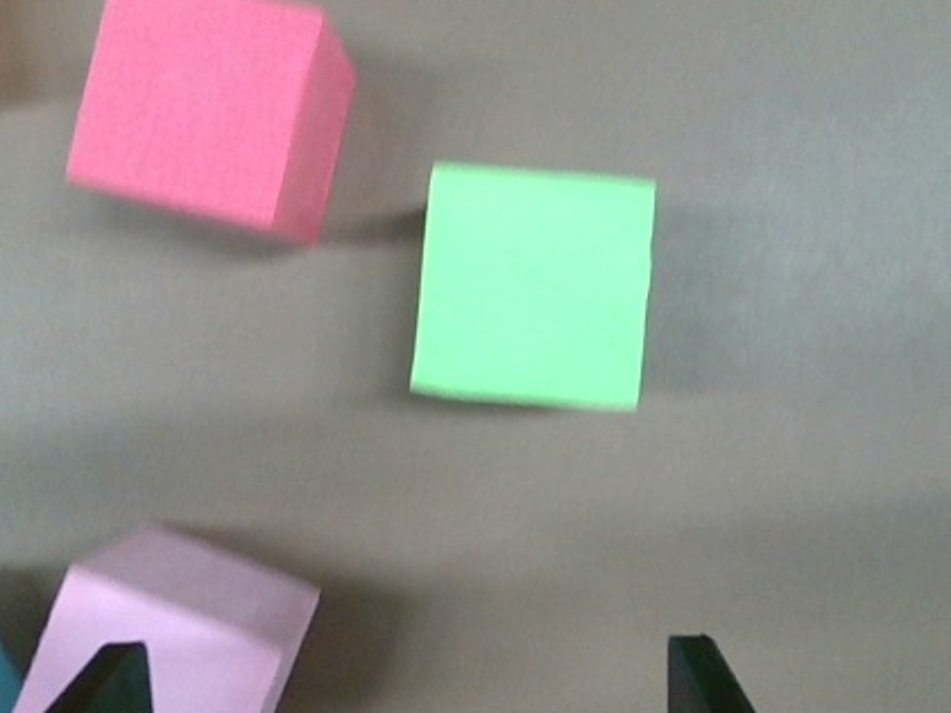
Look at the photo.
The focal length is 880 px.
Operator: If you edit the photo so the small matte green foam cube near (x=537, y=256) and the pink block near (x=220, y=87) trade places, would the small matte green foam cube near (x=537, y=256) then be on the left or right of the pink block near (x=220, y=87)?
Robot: Left
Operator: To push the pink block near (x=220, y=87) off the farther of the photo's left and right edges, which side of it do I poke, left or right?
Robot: Left
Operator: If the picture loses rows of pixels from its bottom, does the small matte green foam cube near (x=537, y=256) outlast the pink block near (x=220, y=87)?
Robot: No
